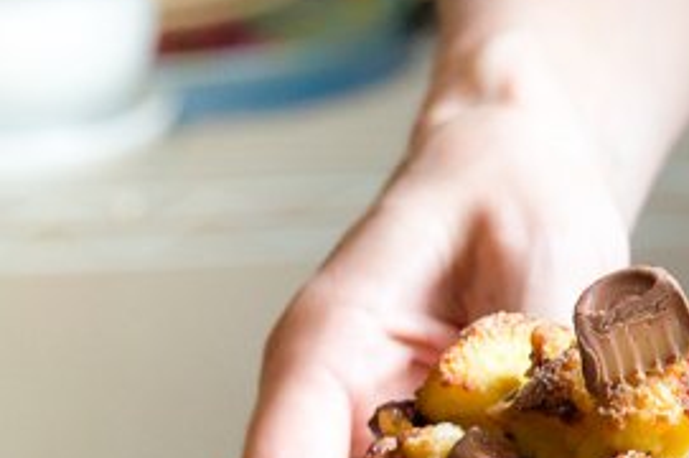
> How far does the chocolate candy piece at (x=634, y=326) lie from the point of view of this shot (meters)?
Somewhere near 0.73 meters.
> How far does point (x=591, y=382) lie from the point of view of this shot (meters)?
Somewhere near 0.72 meters.
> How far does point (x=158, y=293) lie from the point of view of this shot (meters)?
Somewhere near 1.29 meters.
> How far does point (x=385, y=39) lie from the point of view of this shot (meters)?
Somewhere near 1.54 meters.
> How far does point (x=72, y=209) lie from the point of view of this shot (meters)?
Somewhere near 1.36 meters.
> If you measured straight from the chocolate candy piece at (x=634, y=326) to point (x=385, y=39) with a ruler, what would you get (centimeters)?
They're about 82 centimeters apart.
